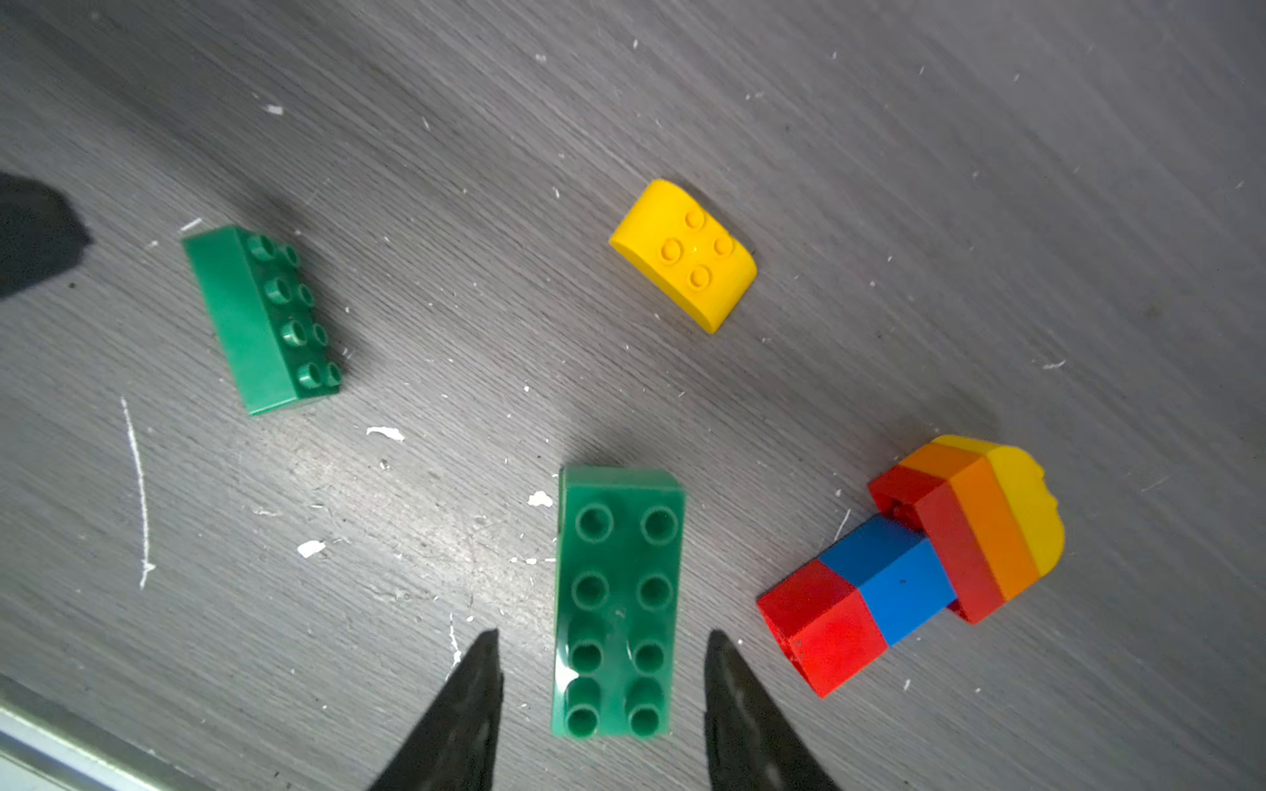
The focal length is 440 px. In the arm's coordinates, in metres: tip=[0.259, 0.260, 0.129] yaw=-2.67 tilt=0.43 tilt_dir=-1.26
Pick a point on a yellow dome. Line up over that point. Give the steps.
Yellow dome: pixel (685, 254)
Spot straight below the gripper: (611, 622)
Gap right in the picture: about 0.036 m
Gap up in the picture: about 0.104 m
Picture right, in the arm's axes = (cos(yaw), sin(yaw)) = (cos(-2.67), sin(-2.67)) = (-0.891, -0.454)
Picture up, in the arm's axes = (-sin(yaw), cos(yaw)) = (0.454, -0.891)
Move = gap right * picture right + gap up * picture up = 0.036 * (-0.891, -0.454) + 0.104 * (0.454, -0.891) = (0.015, -0.109) m
Target = tip + move = (0.259, 0.260) + (0.015, -0.109) = (0.274, 0.151) m
Length of the move = sqrt(0.015^2 + (-0.109)^2) = 0.110 m
Already lined up (within 0.02 m)? 0.110 >= 0.02, so no
